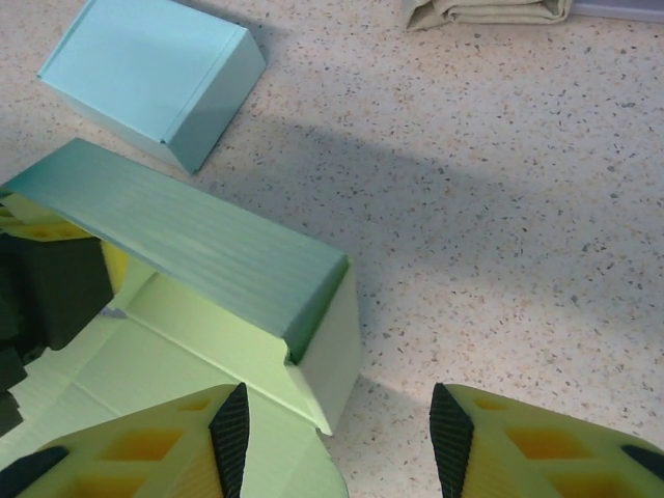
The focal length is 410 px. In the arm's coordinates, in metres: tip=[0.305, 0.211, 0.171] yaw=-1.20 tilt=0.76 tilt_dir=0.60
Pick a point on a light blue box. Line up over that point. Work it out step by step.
Light blue box: at (160, 72)
Where the gripper would land: (397, 380)
Offset right in the image ≈ -0.155 m
Offset up in the image ≈ 0.215 m
Image right, in the arm's axes = (cos(yaw), sin(yaw)) = (cos(-1.20), sin(-1.20)) = (0.362, -0.932)
Image up, in the arm's axes = (-sin(yaw), cos(yaw)) = (0.932, 0.362)
Move = offset right * image right + offset up * image up = -0.155 * (0.362, -0.932) + 0.215 * (0.932, 0.362) = (0.144, 0.222) m
Target = tip + move = (0.305, 0.211) + (0.144, 0.222) = (0.449, 0.433) m
Length of the move = sqrt(0.144^2 + 0.222^2) = 0.265 m
Lined up before the move (within 0.02 m)? 0.265 >= 0.02, so no
